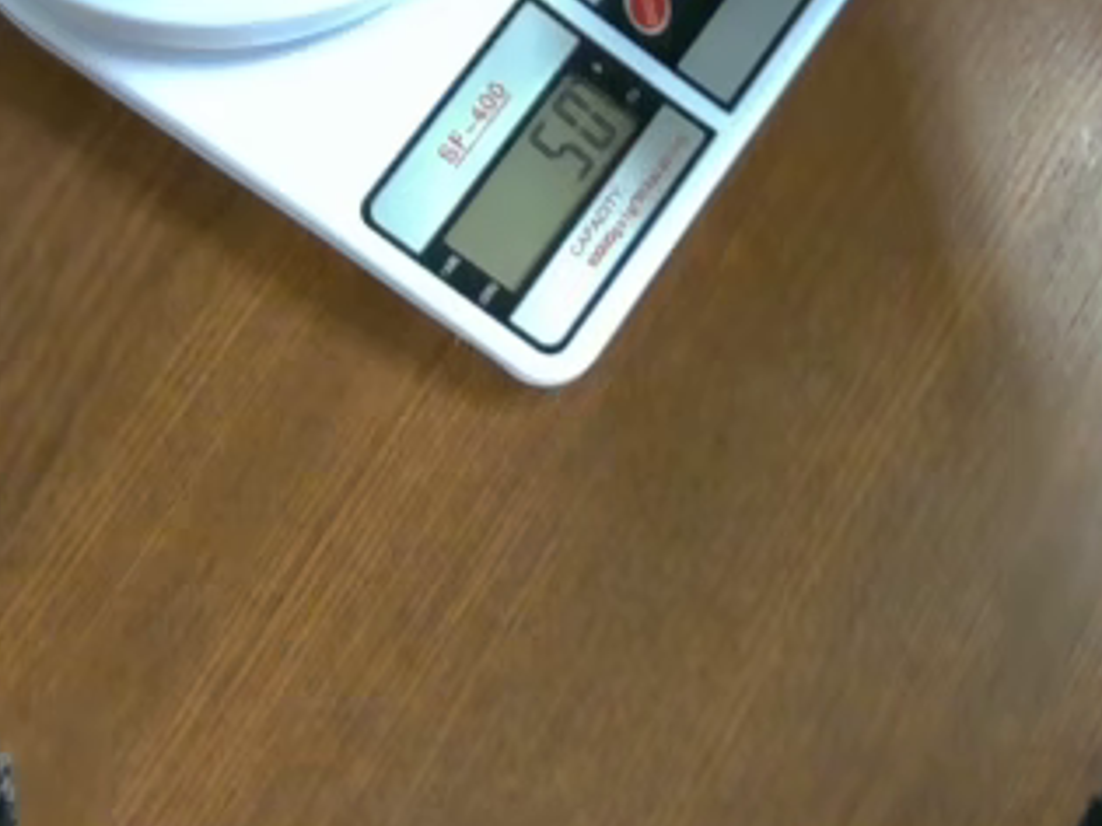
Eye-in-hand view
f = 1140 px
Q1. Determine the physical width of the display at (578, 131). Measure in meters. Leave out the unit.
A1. 0.021

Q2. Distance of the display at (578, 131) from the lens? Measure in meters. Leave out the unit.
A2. 0.265

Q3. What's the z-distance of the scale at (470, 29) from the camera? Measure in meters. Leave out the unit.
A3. 0.263

